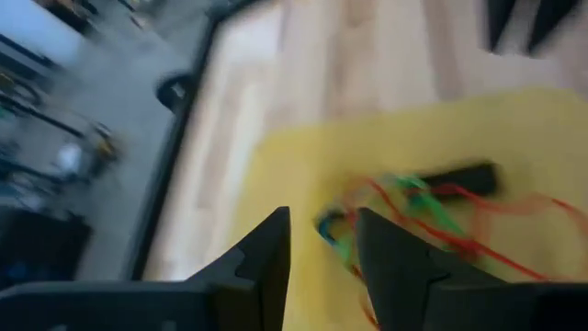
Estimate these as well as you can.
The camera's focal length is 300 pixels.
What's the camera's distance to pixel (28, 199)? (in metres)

Around 2.65 m.

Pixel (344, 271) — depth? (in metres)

Around 0.21 m.

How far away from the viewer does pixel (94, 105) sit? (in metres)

Around 3.36 m.

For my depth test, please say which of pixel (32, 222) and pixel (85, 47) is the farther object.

Pixel (85, 47).

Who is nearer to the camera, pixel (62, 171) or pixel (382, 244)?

Pixel (382, 244).

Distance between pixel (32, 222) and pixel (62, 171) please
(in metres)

Around 0.89 m.

